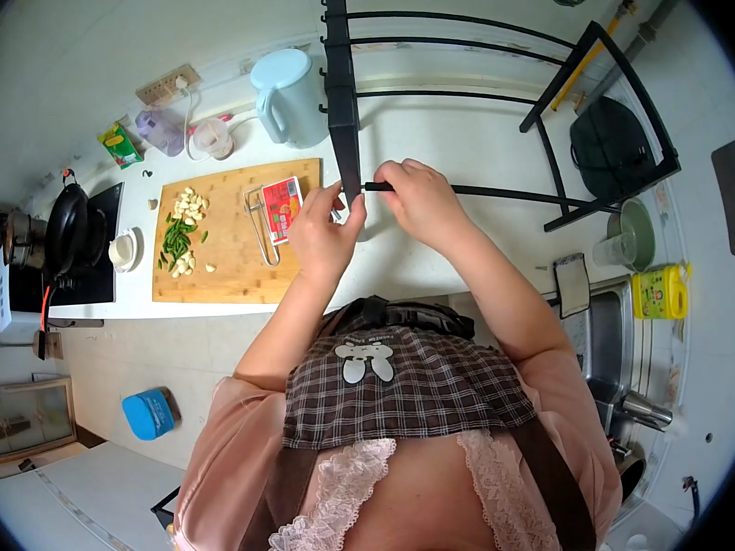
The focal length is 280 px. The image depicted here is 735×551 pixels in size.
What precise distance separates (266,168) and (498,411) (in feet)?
2.25

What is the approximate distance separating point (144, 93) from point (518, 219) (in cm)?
107.2

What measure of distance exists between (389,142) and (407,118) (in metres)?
0.09

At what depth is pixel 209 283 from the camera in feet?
2.04

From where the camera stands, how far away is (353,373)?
0.27 metres

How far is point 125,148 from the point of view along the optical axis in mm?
608

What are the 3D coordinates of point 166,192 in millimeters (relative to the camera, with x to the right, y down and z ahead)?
(-581, -239, 643)

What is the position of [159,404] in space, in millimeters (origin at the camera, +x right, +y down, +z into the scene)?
(-1109, 721, 1099)

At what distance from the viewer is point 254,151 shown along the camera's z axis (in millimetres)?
647

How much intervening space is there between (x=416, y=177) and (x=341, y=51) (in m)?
0.15

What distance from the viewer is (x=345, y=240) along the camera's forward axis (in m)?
0.34

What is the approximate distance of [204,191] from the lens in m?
0.63

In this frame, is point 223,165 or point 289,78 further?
point 223,165

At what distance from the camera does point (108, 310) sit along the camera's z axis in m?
0.62

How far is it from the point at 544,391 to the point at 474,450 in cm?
12.2

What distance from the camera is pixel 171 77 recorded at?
45.5cm

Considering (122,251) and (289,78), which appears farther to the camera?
(122,251)

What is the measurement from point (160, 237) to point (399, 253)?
2.139 ft

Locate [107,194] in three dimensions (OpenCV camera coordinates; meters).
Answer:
(-0.880, -0.268, 0.621)

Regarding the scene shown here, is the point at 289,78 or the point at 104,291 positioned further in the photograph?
the point at 104,291

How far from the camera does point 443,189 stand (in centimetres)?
29.5
